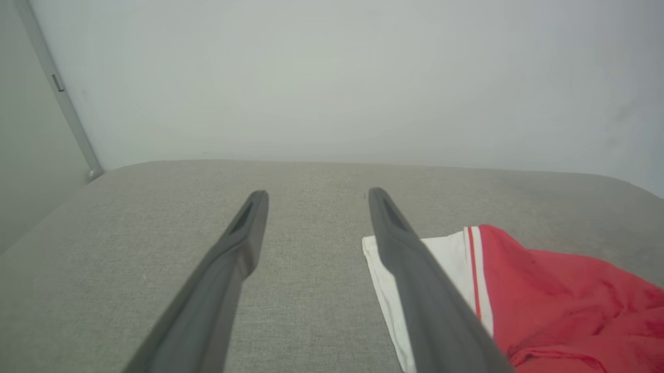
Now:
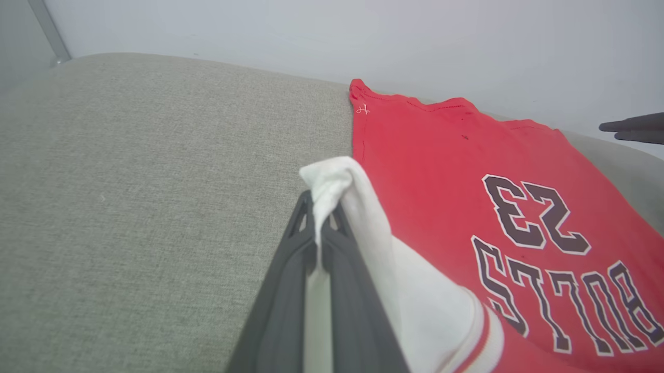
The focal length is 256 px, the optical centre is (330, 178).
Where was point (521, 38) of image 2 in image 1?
[462, 102]
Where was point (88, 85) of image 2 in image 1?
[125, 193]
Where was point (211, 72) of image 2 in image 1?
[217, 170]
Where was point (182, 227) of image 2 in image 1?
hidden
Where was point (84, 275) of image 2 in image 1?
[135, 332]
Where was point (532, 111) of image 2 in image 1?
[493, 155]
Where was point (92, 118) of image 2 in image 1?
[131, 219]
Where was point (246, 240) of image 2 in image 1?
[247, 295]
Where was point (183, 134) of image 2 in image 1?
[198, 223]
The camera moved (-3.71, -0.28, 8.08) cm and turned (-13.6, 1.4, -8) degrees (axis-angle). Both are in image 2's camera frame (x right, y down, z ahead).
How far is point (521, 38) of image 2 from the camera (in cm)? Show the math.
Same point in image 1: (462, 102)
Lens distortion: too large to triangulate
Depth by eye ≈ 47.3 cm
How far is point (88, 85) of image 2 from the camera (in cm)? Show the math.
Same point in image 1: (125, 193)
Lens distortion: too large to triangulate
Depth by eye ≈ 27.2 cm
